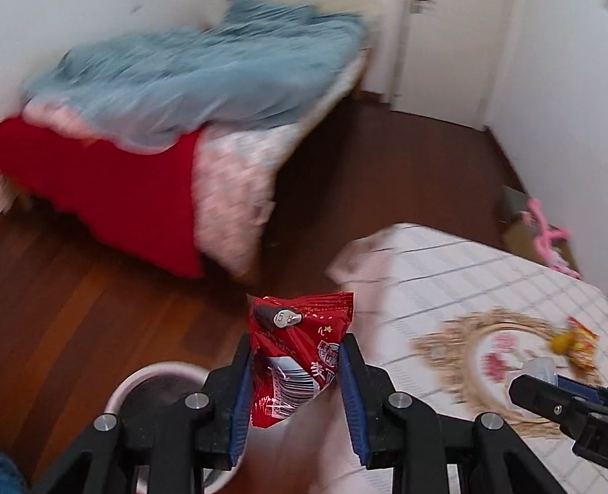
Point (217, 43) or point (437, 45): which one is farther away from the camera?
Point (437, 45).
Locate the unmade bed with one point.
(193, 121)
